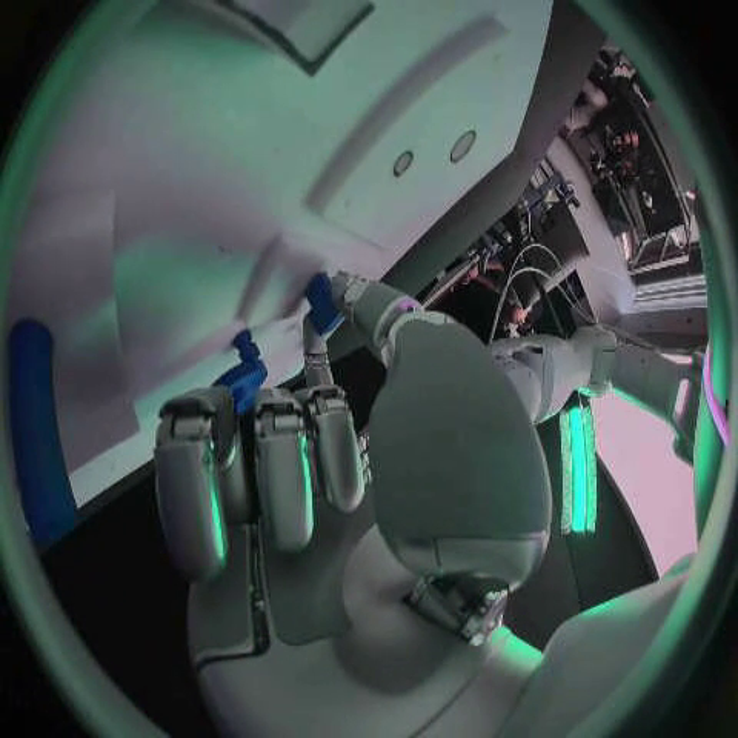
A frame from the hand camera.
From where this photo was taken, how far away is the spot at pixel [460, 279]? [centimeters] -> 147.7 cm
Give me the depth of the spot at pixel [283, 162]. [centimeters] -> 5.5 cm
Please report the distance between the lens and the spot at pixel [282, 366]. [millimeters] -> 247 mm
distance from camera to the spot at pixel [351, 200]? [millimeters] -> 87 mm
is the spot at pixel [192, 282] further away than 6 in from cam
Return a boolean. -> false
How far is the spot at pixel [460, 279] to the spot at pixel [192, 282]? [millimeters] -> 1730 mm
